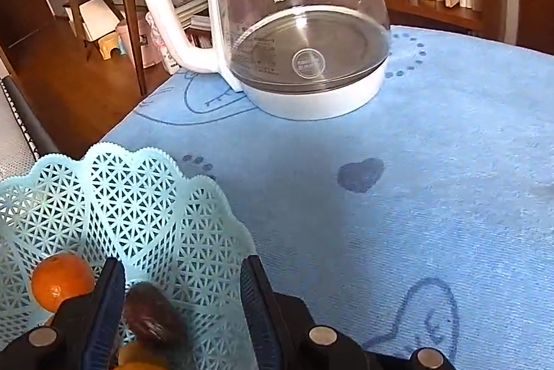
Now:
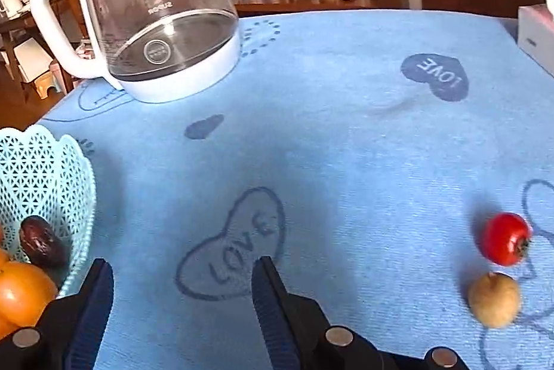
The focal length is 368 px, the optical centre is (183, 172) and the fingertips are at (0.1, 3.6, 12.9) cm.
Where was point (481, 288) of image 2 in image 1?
out of view
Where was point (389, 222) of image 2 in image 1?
[549, 339]
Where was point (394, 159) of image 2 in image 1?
out of view
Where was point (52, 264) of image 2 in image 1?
[166, 345]
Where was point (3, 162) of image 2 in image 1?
[97, 184]
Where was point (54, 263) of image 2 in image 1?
[168, 344]
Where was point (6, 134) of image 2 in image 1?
[105, 149]
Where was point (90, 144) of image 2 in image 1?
[209, 167]
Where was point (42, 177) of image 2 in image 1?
[152, 214]
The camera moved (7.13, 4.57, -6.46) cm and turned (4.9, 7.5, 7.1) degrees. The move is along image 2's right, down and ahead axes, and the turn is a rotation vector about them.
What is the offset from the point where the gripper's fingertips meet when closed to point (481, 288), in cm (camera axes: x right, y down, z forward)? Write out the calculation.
In image 1: out of view, so can't triangulate
Depth by eye ≈ 12.4 cm
Right of the camera ≈ 14.0 cm
Down from the camera ≈ 5.5 cm
From the fingertips = (right, down, depth) − fingertips = (14.0, 5.5, 12.4) − (0.1, 3.6, 12.9) = (13.9, 1.9, -0.5) cm
Between the fingers? no
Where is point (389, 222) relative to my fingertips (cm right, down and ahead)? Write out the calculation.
In image 1: (549, 339)
Lens distortion: too large to triangulate
Depth by eye ≈ 18.4 cm
Right of the camera ≈ 11.7 cm
Down from the camera ≈ 2.8 cm
From the fingertips = (right, down, depth) − fingertips = (11.7, 2.8, 18.4) − (0.1, 3.6, 12.9) = (11.6, -0.8, 5.5) cm
Between the fingers? no
